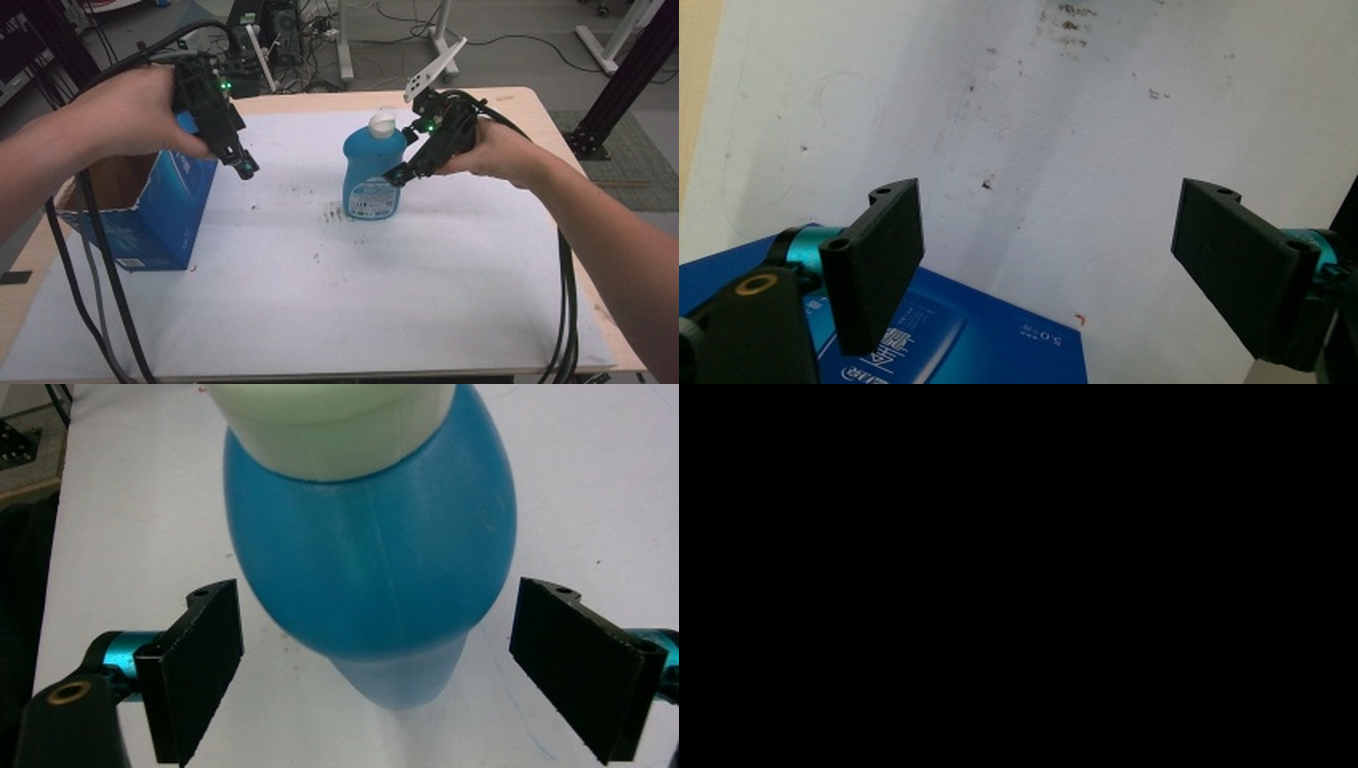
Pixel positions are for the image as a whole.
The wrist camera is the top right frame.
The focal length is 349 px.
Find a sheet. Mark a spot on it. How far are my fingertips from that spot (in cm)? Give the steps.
Where the fingertips would meet: pixel (1048, 215), depth ≈ 11.4 cm
Sheet: pixel (1063, 120), depth ≈ 26.8 cm
Ahead = object depth - fingertip depth = 26.8 - 11.4 = 15.4 cm
Right of the fingertips ≈ 2.5 cm
Down from the fingertips ≈ -6.2 cm
Straight-line distance = √(ahead² + right² + down²) = √(15.4² + 2.5² + (-6.2)²) = 16.8 cm
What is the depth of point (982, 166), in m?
0.278
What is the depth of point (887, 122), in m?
0.279
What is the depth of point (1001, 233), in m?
0.285
